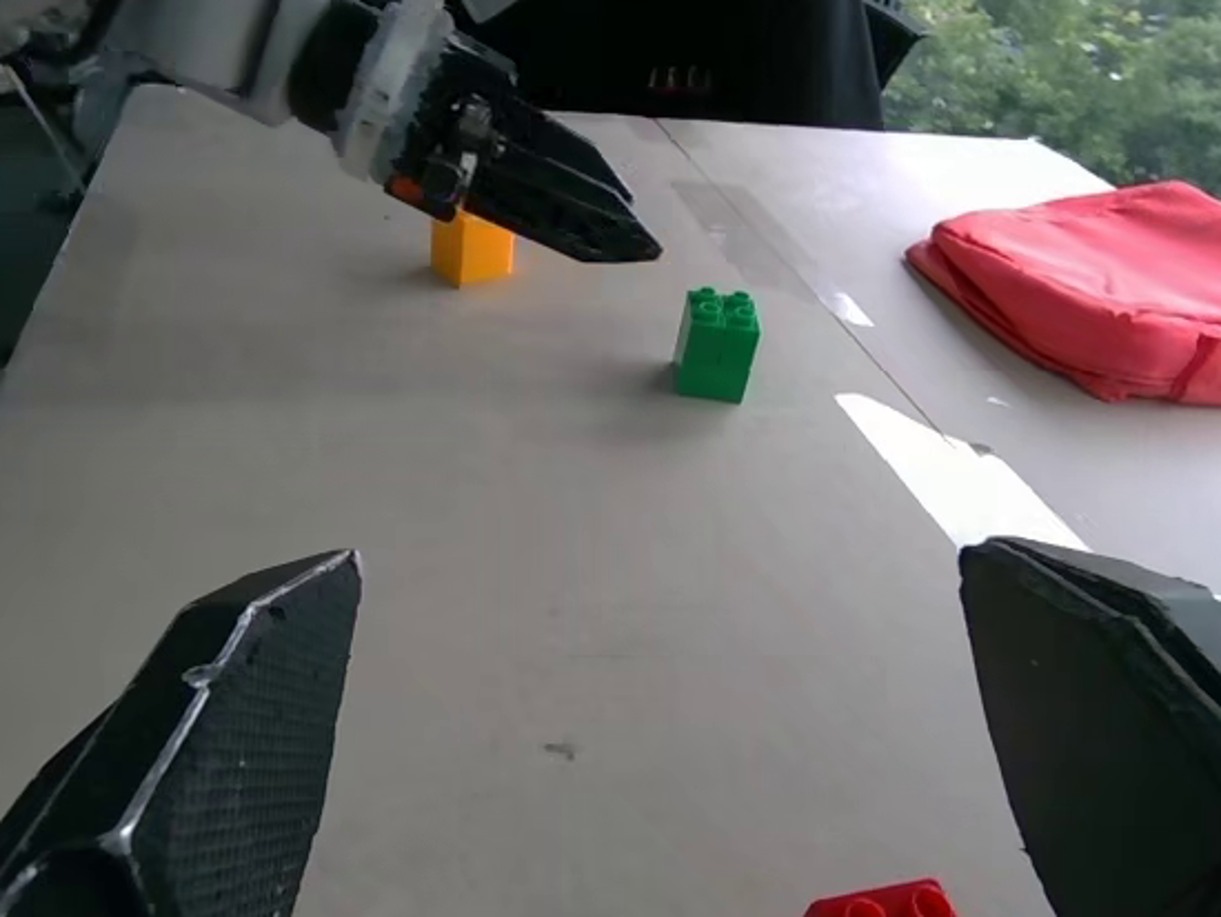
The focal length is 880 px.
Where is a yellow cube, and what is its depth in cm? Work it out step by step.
Position in the image: (471, 245)
Endpoints: (431, 249), (513, 249)
Span in pixels = 513 - 431 = 82 px
Actual span ~ 4.2 cm
Depth = focal length * actual span / span in pixels = 880 * 4.2 / 82 = 45.1 cm
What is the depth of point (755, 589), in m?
0.295
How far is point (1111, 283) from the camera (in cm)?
47.1
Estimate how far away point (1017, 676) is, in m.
0.086
